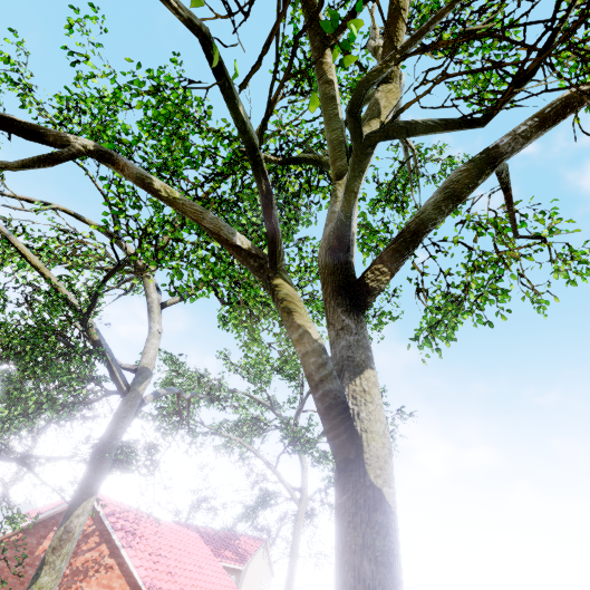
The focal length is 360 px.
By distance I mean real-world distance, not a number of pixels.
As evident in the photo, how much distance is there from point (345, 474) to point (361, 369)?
1.00 metres

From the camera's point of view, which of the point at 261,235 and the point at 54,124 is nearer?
the point at 261,235

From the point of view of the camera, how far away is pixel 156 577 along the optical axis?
1482 cm

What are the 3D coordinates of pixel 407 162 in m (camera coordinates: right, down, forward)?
(3.67, -4.32, 11.55)

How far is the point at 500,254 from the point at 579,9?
15.7 ft

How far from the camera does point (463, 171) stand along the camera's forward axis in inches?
167

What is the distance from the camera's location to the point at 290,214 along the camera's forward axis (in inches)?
320

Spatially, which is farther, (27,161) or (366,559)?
(27,161)

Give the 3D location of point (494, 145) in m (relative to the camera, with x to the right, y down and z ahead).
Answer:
(2.36, -1.77, 4.21)

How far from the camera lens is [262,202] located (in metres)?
3.75

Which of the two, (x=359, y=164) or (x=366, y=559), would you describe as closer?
(x=366, y=559)

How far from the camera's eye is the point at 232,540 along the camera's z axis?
139 ft

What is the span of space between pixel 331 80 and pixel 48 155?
4.25 metres

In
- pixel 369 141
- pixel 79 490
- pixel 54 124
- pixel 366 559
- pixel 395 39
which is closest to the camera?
pixel 366 559

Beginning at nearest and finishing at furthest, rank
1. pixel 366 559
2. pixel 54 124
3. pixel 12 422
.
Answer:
pixel 366 559 → pixel 12 422 → pixel 54 124

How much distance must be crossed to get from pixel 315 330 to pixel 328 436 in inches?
41.2

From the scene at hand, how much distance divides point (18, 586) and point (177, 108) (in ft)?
66.2

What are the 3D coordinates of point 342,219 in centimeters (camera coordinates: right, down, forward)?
(59, -93, 438)

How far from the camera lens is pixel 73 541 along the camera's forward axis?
35.2ft

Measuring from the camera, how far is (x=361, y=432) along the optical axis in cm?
338

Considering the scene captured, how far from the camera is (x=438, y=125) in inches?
139

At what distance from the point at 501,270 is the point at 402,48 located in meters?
5.02

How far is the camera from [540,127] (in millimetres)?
4139
